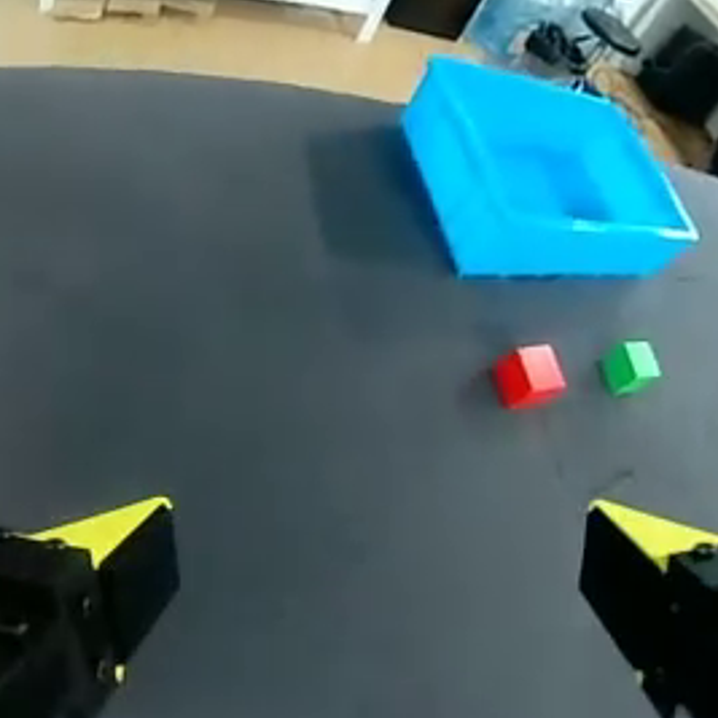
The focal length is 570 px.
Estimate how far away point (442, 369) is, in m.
0.347
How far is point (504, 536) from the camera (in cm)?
30.1
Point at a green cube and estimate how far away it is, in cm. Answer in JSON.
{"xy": [630, 364], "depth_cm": 38.1}
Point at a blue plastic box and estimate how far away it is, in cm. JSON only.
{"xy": [547, 184], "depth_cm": 49.3}
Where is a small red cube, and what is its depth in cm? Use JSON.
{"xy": [528, 377], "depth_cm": 33.2}
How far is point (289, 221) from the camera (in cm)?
36.3
